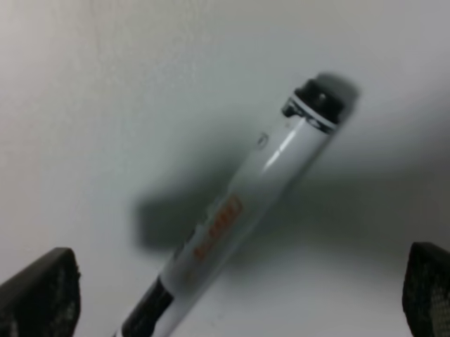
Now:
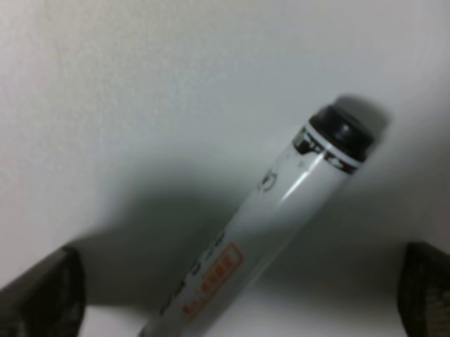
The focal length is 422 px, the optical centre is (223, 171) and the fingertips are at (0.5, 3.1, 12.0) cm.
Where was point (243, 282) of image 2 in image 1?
[243, 228]
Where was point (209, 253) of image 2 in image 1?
[214, 204]
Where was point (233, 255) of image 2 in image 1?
[234, 204]
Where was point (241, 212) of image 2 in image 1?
[241, 169]
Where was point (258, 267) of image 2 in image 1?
[255, 215]
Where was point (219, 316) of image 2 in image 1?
[222, 258]
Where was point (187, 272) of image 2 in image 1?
[196, 222]
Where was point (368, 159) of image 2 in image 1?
[341, 124]
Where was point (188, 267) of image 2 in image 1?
[197, 218]
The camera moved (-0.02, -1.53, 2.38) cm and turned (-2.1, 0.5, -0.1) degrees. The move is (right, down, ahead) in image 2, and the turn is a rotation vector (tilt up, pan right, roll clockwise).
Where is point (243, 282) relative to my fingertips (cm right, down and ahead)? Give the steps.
In image 1: (243, 228)
Lens distortion: small
Without the rotation = (243, 228) rotated by (2.1, -0.5, 0.1) degrees = (239, 212)
Parallax in y = 212 - 282 = -70 px
Pixels from centre = 212 - 171 = 41 px
Depth = (focal length · move down - pixels from centre · move ahead) / parallax = (422 · (-1.53) - 41 · 2.38) / (-70) = (-645.66 - 97.58) / (-70) = -743.24 / (-70) = 10.6 cm
Right of the camera = (x - centre x) · depth / focal length = (243 - 223) · 10.6 / 422 = 0.5 cm
Down from the camera = (y - centre y) · depth / focal length = (282 - 171) · 10.6 / 422 = 2.8 cm
From the fingertips = (right, down, depth) - fingertips = (0.5, 2.8, 10.6) - (0.5, 3.1, 12.0) = (0.0, -0.3, -1.4) cm
If I closed now, would that point be between the fingertips? yes
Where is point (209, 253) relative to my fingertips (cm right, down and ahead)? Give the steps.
In image 1: (214, 204)
Lens distortion: small
Without the rotation = (214, 204) rotated by (2.1, -0.5, 0.1) degrees = (210, 188)
Parallax in y = 188 - 253 = -65 px
Pixels from centre = 188 - 171 = 17 px
Depth = (focal length · move down - pixels from centre · move ahead) / parallax = (422 · (-1.53) - 17 · 2.38) / (-65) = (-645.66 - 40.46) / (-65) = -686.12 / (-65) = 10.6 cm
Right of the camera = (x - centre x) · depth / focal length = (209 - 223) · 10.6 / 422 = -0.4 cm
Down from the camera = (y - centre y) · depth / focal length = (253 - 171) · 10.6 / 422 = 2.1 cm
From the fingertips = (right, down, depth) - fingertips = (-0.4, 2.1, 10.6) - (0.5, 3.1, 12.0) = (-0.9, -1.0, -1.4) cm
If I closed now, would that point be between the fingertips? maybe
